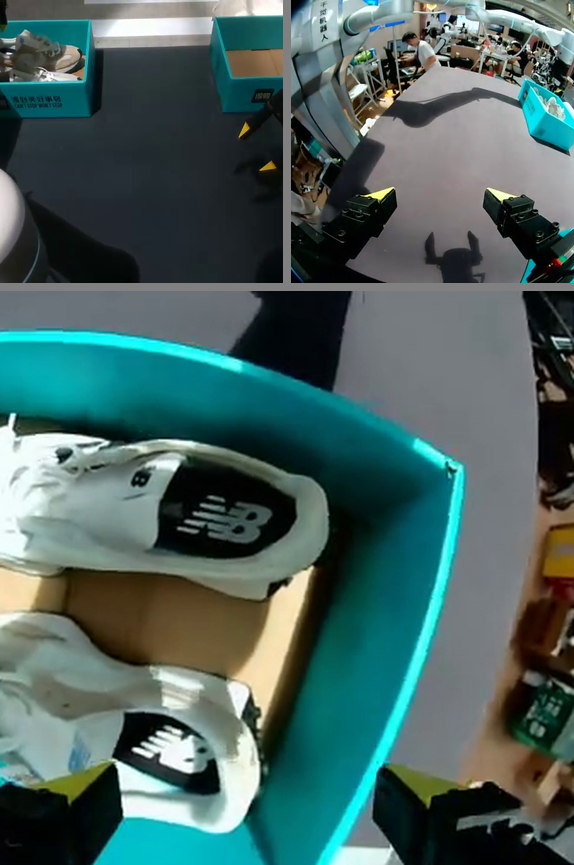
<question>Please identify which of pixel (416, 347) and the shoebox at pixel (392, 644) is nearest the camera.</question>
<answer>the shoebox at pixel (392, 644)</answer>
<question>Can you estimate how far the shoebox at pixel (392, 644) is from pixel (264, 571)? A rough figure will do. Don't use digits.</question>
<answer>eight centimetres</answer>
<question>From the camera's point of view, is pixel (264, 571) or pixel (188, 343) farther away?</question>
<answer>pixel (188, 343)</answer>
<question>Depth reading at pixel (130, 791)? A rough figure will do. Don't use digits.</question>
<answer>twenty centimetres</answer>
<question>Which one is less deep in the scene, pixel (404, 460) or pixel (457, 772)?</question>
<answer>pixel (404, 460)</answer>
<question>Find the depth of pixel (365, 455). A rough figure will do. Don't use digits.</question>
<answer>twenty centimetres</answer>
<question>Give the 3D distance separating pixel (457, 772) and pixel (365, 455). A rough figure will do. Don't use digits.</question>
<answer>thirty-seven centimetres</answer>
